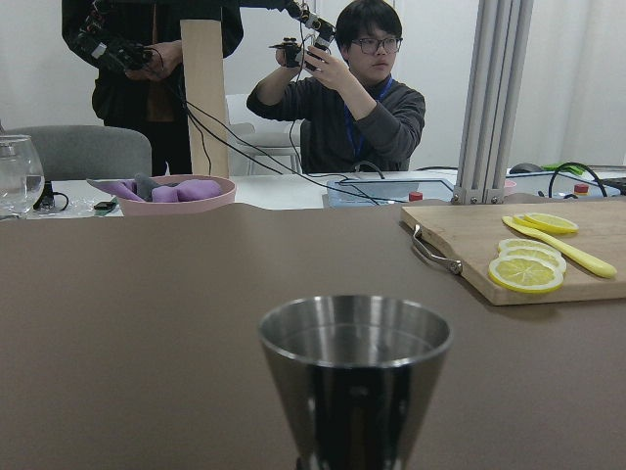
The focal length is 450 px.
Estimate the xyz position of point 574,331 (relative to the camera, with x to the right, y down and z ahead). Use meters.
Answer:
(0.199, 0.072, 0.347)

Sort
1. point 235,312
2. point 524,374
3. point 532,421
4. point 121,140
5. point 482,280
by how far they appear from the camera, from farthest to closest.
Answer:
point 121,140 > point 482,280 > point 235,312 > point 524,374 > point 532,421

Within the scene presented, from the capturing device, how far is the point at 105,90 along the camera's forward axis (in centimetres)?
145.4

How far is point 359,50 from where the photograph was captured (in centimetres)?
141.6

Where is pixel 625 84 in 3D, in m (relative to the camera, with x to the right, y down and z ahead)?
(1.493, -0.732, 2.163)

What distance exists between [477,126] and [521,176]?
0.663 metres

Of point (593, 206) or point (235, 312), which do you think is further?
point (593, 206)

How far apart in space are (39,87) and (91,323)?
88.66 inches

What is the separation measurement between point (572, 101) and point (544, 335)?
248.8 cm

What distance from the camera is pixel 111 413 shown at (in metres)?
0.258

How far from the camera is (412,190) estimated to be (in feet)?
3.418

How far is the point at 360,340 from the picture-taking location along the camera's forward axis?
21.0 cm

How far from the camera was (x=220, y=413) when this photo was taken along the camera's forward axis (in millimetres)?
260

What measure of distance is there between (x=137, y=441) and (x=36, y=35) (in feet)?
7.915

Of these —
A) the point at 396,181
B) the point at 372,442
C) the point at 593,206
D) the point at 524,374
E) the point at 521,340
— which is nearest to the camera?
the point at 372,442

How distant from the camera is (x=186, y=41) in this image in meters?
1.070

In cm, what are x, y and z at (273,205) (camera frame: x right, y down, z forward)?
(-9.0, -7.3, 101.7)

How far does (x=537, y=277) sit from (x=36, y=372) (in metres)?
0.380

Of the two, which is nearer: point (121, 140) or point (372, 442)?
point (372, 442)

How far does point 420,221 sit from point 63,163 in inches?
42.93

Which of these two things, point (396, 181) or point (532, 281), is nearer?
point (532, 281)

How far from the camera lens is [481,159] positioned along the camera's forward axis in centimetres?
62.5

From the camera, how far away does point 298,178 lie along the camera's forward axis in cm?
127.1
